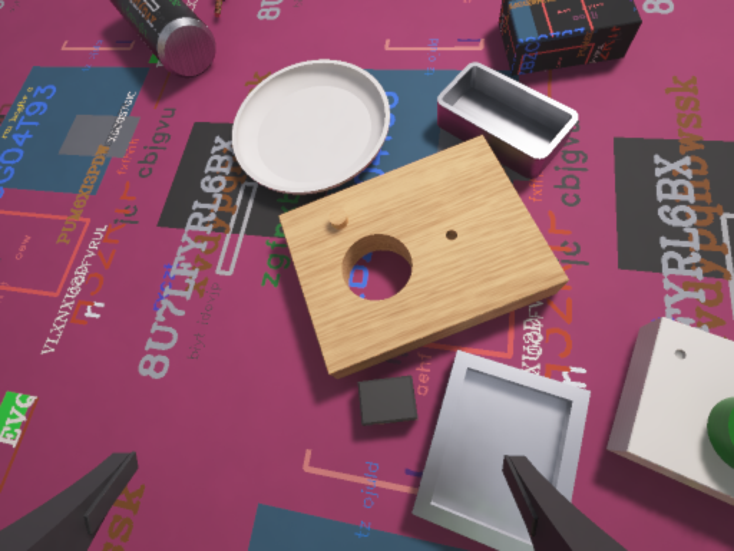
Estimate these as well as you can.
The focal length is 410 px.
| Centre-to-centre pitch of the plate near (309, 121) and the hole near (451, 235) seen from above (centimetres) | 15.6 |
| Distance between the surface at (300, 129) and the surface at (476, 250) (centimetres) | 18.8 |
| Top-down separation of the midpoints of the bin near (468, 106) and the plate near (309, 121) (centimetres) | 15.2 |
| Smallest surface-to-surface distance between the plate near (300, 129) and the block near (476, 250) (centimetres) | 1.5 |
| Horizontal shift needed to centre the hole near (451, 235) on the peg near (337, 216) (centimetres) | 7.7 |
